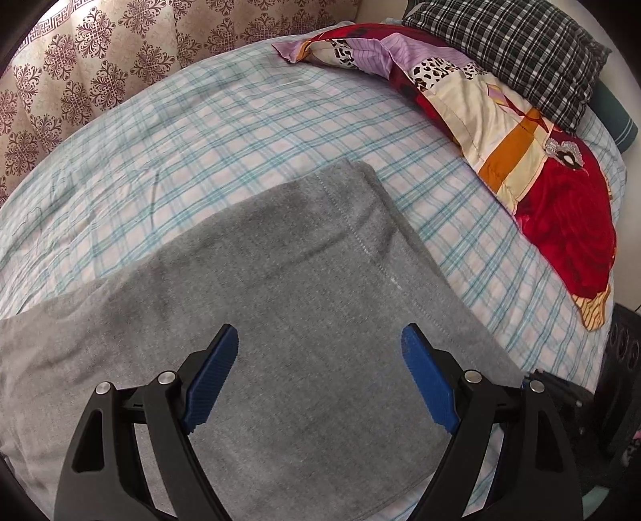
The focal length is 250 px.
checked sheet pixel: (200, 132)
